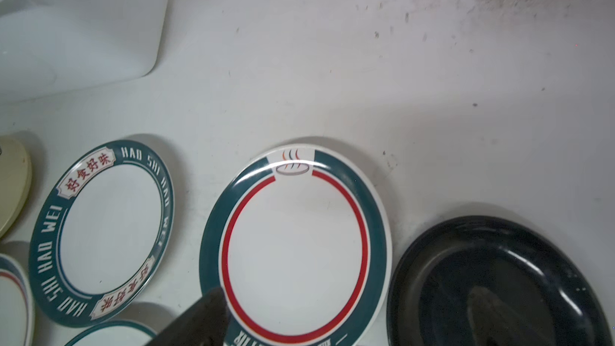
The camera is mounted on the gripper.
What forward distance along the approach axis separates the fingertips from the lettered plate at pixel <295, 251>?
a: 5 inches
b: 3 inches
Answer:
a
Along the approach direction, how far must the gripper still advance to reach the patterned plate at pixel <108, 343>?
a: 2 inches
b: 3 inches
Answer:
b
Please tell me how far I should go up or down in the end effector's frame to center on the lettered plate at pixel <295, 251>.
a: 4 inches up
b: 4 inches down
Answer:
b
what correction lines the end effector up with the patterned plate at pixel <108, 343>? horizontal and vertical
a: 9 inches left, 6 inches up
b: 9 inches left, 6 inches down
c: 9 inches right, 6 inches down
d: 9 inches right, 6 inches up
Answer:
b
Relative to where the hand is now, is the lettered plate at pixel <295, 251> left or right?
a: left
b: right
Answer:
a
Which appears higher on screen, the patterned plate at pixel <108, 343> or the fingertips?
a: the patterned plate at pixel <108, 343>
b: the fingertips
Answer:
b
